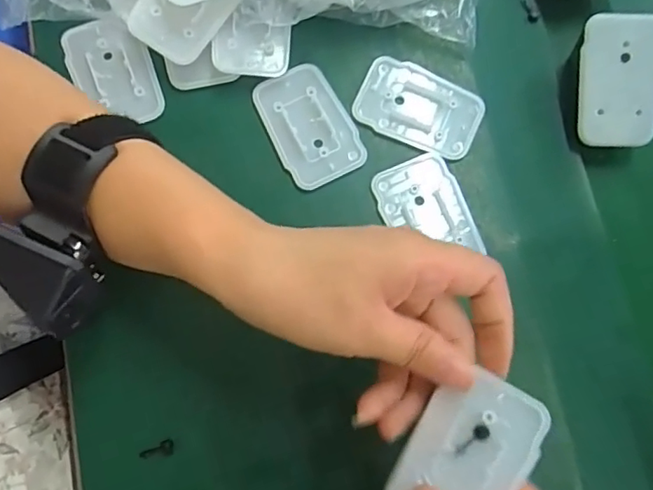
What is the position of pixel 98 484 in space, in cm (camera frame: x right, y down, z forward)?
(-11.3, 11.9, 27.5)

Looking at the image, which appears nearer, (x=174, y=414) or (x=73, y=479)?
(x=174, y=414)

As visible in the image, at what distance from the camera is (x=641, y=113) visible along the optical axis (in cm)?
30.6

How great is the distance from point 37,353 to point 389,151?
0.237 meters

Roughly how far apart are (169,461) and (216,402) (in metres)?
0.038

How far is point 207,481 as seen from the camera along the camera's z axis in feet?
0.940

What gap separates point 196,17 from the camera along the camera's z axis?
1.001ft

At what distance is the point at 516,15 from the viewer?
335 mm

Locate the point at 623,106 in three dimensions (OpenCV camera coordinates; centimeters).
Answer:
(16.1, -7.5, 30.7)

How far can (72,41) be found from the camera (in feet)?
1.055

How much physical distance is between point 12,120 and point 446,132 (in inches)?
8.61

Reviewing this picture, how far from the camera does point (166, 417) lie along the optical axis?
11.12 inches

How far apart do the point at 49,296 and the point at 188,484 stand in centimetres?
12.4

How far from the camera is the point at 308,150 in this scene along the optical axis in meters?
0.314

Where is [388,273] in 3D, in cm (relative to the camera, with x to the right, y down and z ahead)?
(2.4, 1.1, 21.4)

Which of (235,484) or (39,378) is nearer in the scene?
(235,484)

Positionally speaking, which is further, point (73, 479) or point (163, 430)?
point (73, 479)

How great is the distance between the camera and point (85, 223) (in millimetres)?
241

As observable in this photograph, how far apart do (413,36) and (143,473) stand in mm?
284

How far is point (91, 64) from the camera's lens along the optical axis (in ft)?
1.043

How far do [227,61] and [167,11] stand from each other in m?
0.041
